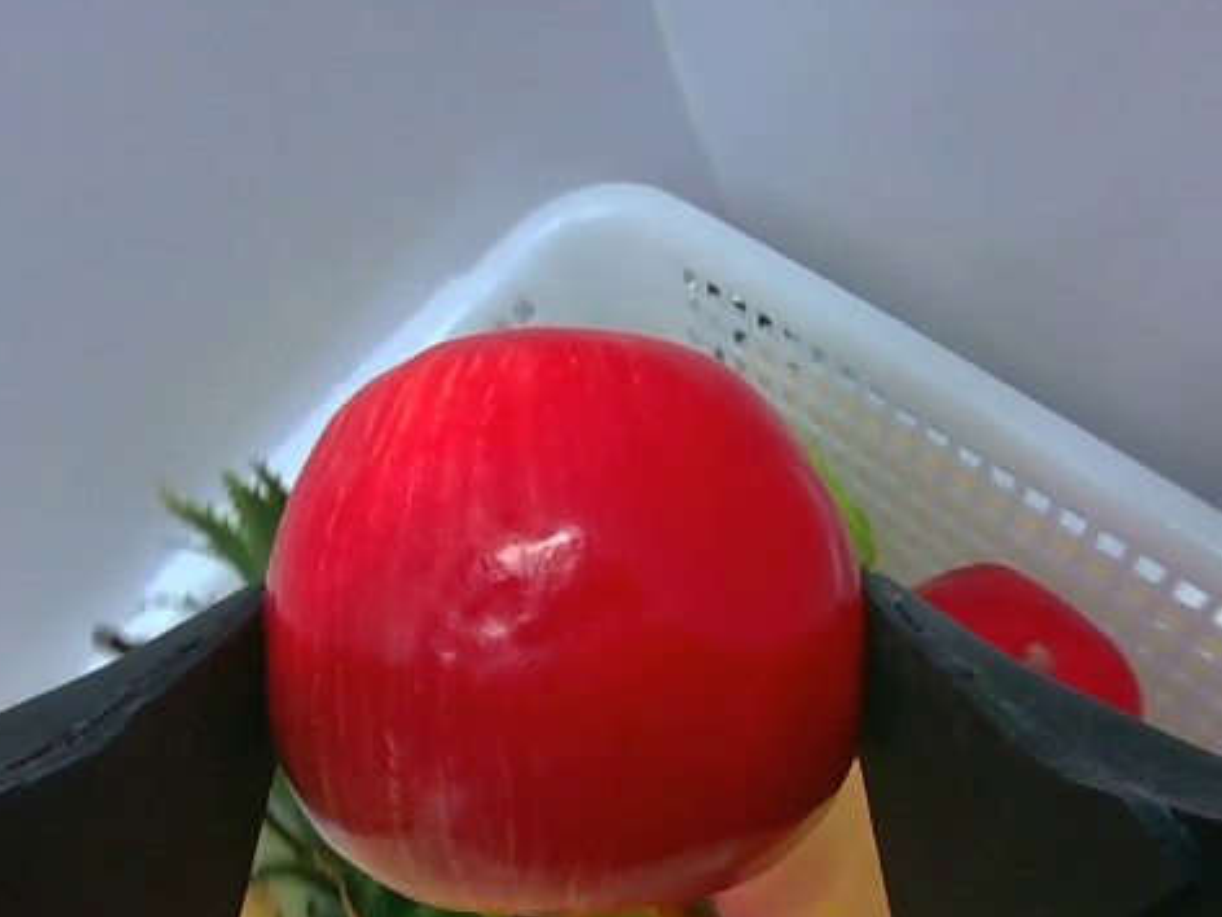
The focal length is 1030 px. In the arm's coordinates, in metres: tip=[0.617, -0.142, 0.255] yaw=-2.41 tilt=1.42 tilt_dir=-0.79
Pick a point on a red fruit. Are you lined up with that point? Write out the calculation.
Red fruit: at (568, 607)
Going straight down, the gripper lands at: (569, 606)
Offset right in the picture ≈ 0.015 m
Offset up in the picture ≈ -0.018 m
Picture right, in the arm's axes = (cos(yaw), sin(yaw)) = (cos(-2.41), sin(-2.41)) = (-0.744, -0.668)
Picture up, in the arm's axes = (-sin(yaw), cos(yaw)) = (0.668, -0.744)
Move = offset right × picture right + offset up × picture up = 0.015 × (-0.744, -0.668) + (-0.018) × (0.668, -0.744) = (-0.023, 0.003) m
Target = tip + move = (0.617, -0.142) + (-0.023, 0.003) = (0.594, -0.139) m
Distance to move = √((-0.023)² + 0.003²) = 0.023 m
Lined up (within 0.02 m)? 0.023 ≥ 0.02, so no
